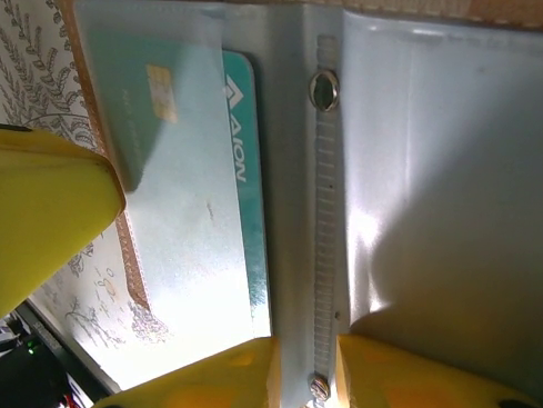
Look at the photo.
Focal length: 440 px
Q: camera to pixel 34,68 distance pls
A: Approximately 161 mm
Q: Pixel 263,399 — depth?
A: Approximately 66 mm
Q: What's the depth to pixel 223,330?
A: Approximately 126 mm
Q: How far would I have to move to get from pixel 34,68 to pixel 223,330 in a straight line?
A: Approximately 117 mm
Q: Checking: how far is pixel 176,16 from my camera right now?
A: Approximately 80 mm
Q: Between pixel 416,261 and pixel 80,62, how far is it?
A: Approximately 110 mm
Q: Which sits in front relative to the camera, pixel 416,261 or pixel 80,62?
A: Pixel 416,261
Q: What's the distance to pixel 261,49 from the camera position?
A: Approximately 69 mm
